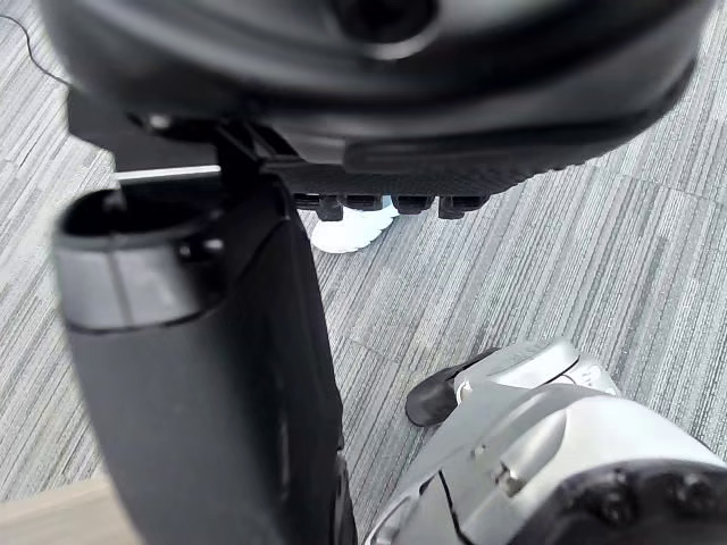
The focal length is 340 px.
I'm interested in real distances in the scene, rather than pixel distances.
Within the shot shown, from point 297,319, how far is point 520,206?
644mm

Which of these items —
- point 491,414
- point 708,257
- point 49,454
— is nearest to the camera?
point 491,414

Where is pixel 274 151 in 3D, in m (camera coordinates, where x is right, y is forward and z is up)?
(-0.018, 0.063, 0.024)

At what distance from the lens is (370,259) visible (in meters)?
0.66

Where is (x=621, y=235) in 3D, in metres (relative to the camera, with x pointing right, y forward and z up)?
(0.421, 0.574, 0.073)

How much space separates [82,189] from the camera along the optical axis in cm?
83.6

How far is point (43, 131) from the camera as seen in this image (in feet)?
3.02

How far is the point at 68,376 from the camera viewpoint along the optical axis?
2.351ft

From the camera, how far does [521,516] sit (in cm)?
7.4

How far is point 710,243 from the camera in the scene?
54.3cm

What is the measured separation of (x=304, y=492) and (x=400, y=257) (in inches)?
23.39

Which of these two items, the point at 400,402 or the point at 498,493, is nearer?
the point at 498,493

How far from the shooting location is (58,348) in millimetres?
739

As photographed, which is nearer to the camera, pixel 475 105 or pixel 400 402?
pixel 475 105

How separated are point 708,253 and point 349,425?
65.2cm

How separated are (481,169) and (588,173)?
0.68 m

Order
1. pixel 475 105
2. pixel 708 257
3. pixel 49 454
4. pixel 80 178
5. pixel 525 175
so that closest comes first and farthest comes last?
pixel 475 105 → pixel 525 175 → pixel 708 257 → pixel 49 454 → pixel 80 178

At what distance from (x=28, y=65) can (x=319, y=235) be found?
1169 mm

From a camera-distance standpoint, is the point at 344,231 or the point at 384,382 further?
the point at 344,231

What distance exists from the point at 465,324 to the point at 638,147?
0.44m

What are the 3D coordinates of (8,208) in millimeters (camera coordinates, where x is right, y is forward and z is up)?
(-961, 875, 187)

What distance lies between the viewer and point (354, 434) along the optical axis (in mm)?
589

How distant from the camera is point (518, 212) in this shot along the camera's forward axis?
0.62 m
